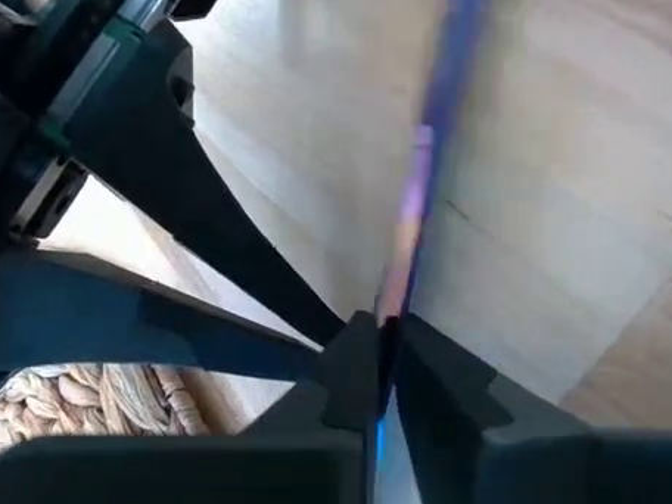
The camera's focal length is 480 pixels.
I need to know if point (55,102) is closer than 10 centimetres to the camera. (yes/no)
yes
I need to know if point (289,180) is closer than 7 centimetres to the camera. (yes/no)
no
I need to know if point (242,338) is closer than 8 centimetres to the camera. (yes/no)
no
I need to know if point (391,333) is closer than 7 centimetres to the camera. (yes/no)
no
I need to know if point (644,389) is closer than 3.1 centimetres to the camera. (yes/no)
no
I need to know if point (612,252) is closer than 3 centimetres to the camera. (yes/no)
no
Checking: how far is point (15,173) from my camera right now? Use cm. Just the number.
7.4
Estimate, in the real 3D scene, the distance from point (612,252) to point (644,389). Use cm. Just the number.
2.1
